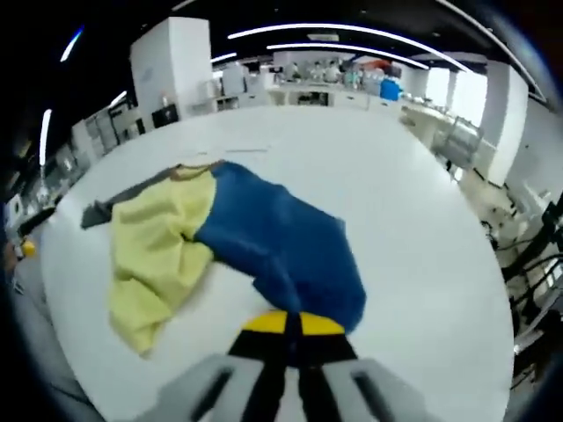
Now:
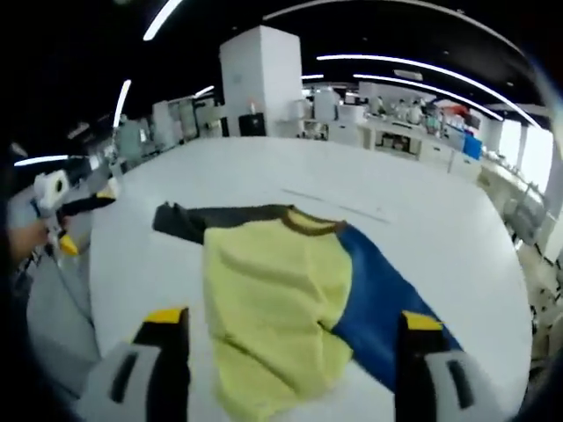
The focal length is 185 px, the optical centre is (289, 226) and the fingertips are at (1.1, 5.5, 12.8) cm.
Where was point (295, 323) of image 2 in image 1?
[161, 240]
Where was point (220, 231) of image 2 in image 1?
[124, 203]
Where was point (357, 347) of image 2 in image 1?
[219, 248]
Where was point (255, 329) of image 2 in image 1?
[136, 258]
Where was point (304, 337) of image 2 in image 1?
[168, 248]
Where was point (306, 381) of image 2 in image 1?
[168, 285]
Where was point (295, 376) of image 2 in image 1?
[159, 283]
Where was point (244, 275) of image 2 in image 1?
[135, 223]
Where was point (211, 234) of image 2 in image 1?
[118, 207]
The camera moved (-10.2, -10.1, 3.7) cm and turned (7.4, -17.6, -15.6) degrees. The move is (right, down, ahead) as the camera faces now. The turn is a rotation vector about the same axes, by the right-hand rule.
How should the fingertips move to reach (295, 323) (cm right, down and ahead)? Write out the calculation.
In image 1: (161, 240)
Lens distortion: too large to triangulate
Depth ≈ 18.6 cm
Right of the camera ≈ 0.6 cm
Down from the camera ≈ 10.9 cm
Offset = (right, down, depth) - fingertips = (0.6, 10.9, 18.6) - (1.1, 5.5, 12.8) = (-0.5, 5.4, 5.8) cm
Between the fingers? no
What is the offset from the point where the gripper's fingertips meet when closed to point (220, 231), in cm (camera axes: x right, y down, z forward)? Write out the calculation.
In image 1: (124, 203)
Lens distortion: too large to triangulate
Depth ≈ 34.8 cm
Right of the camera ≈ -13.6 cm
Down from the camera ≈ 1.1 cm
Offset = (right, down, depth) - fingertips = (-13.6, 1.1, 34.8) - (1.1, 5.5, 12.8) = (-14.7, -4.4, 22.0) cm
Between the fingers? no
